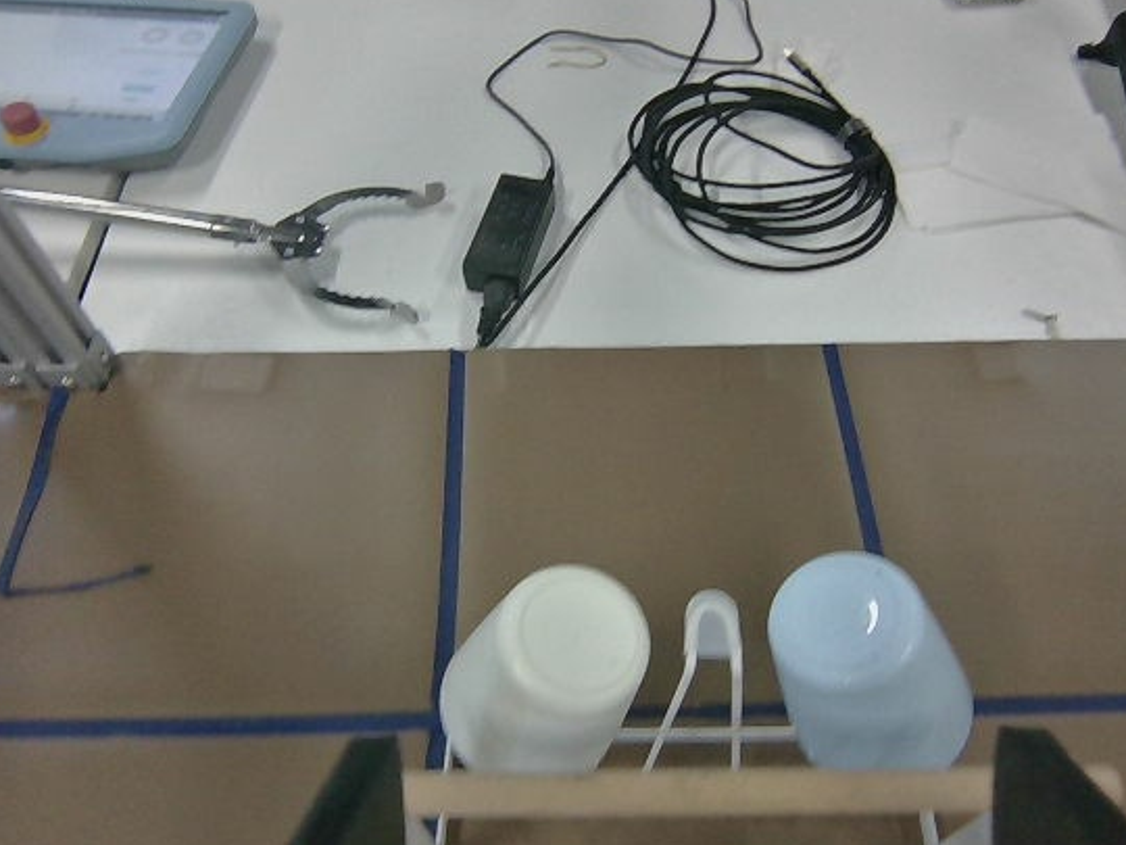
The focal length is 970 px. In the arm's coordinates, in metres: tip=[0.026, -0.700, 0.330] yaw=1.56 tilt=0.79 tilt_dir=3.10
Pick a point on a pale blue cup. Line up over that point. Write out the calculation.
Pale blue cup: at (874, 685)
Where the gripper would land: below the picture
Gap right in the picture ≈ 0.084 m
Gap up in the picture ≈ 0.087 m
Picture right, in the arm's axes = (cos(yaw), sin(yaw)) = (cos(1.56), sin(1.56)) = (0.011, 1.000)
Picture up, in the arm's axes = (-sin(yaw), cos(yaw)) = (-1.000, 0.011)
Move = gap right · picture right + gap up · picture up = 0.084 · (0.011, 1.000) + 0.087 · (-1.000, 0.011) = (-0.086, 0.085) m
New position = tip + move = (0.026, -0.700) + (-0.086, 0.085) = (-0.060, -0.615) m
Distance to move = √((-0.086)² + 0.085²) = 0.121 m
Already lined up (within 0.02 m)? 0.121 ≥ 0.02, so no
